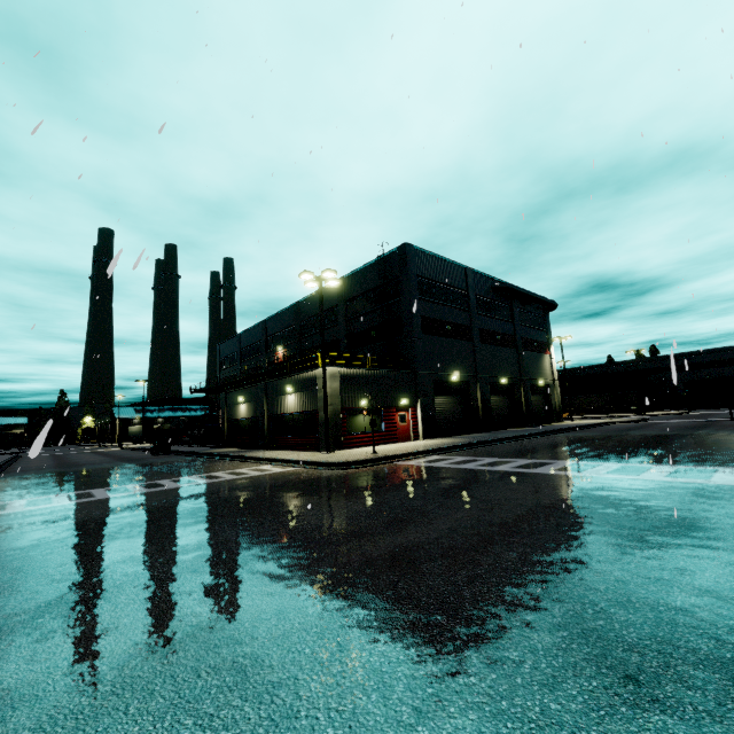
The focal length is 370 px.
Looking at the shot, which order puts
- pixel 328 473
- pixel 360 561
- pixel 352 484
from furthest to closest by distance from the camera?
pixel 328 473 > pixel 352 484 > pixel 360 561

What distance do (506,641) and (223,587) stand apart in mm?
3264

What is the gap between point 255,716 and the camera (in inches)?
96.7

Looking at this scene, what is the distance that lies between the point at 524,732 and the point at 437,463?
12.8 metres

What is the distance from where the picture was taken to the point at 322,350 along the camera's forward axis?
20.5m

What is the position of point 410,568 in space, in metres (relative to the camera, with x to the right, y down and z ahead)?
(0.55, 2.58, 4.70)

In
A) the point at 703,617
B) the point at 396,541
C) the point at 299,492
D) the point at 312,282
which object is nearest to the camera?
the point at 703,617

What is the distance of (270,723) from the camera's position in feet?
7.84

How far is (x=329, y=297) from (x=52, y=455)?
3994cm

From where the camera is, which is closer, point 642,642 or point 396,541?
point 642,642

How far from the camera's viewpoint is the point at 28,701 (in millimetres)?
2730

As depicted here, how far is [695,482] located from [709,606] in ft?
22.5

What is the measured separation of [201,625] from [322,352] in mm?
17214

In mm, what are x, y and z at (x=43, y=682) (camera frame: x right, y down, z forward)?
(-2583, 2519, 2926)

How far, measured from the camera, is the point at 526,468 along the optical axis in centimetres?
1216

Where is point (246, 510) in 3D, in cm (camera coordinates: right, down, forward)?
(-281, 335, 853)

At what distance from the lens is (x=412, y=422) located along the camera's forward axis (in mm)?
25891

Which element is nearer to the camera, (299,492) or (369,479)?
(299,492)

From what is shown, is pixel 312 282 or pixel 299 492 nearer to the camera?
pixel 299 492

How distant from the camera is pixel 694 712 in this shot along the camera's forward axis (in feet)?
7.43

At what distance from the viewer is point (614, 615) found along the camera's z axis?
11.0 feet

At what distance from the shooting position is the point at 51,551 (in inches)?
252

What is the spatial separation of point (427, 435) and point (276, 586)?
22.8m
